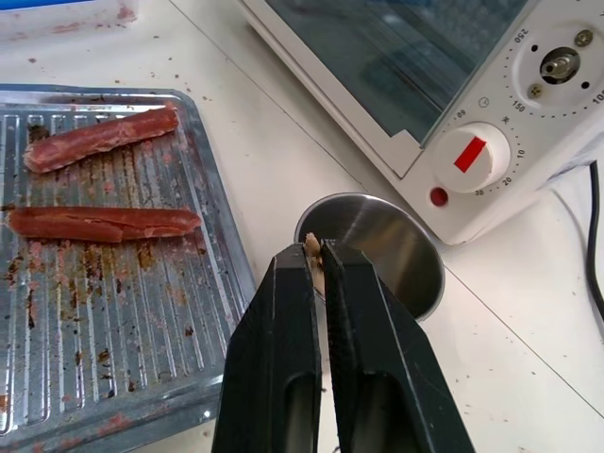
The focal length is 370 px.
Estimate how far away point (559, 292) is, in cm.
29.1
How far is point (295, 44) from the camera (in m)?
0.30
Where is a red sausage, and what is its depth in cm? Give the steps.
Pixel: (58, 151)
Edges: (24, 162), (175, 113)
Size in pixels = sqrt((175 - 24)^2 + (162 - 113)^2) = 159 px
Real size ≈ 9.5 cm
Depth = focal length * real size / size in pixels = 370 * 9.5 / 159 = 22.1 cm
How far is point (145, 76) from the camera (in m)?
0.30
